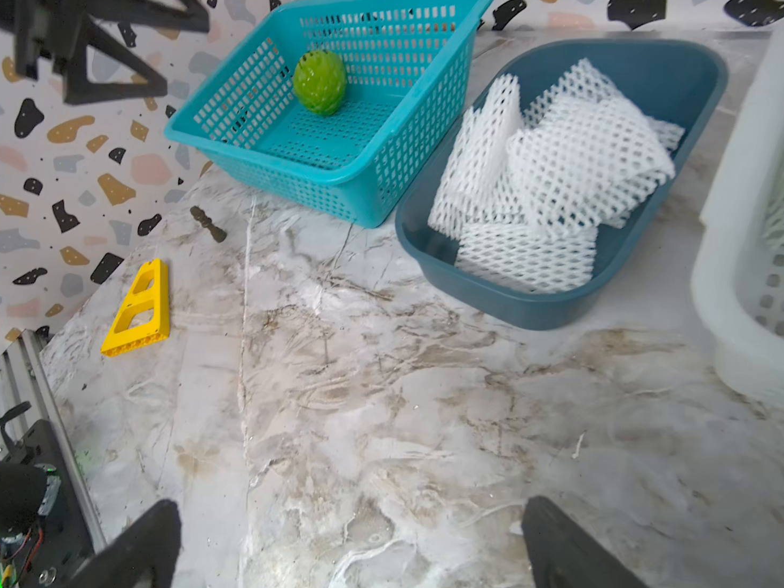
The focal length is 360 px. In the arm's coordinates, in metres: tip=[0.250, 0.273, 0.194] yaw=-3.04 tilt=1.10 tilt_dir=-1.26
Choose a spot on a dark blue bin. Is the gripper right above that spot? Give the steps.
Dark blue bin: at (671, 76)
Where the gripper would land: (454, 551)
Error right in the image ≈ 0.218 m
Error up in the image ≈ 0.293 m
Image right, in the arm's axes = (cos(yaw), sin(yaw)) = (cos(-3.04), sin(-3.04)) = (-0.995, -0.101)
Image up, in the arm's axes = (-sin(yaw), cos(yaw)) = (0.101, -0.995)
Move = error right × image right + error up × image up = 0.218 × (-0.995, -0.101) + 0.293 × (0.101, -0.995) = (-0.187, -0.314) m
New position = tip + move = (0.250, 0.273) + (-0.187, -0.314) = (0.063, -0.041) m
Length of the move = √((-0.187)² + (-0.314)²) = 0.365 m
Lined up (within 0.02 m)? 0.365 ≥ 0.02, so no
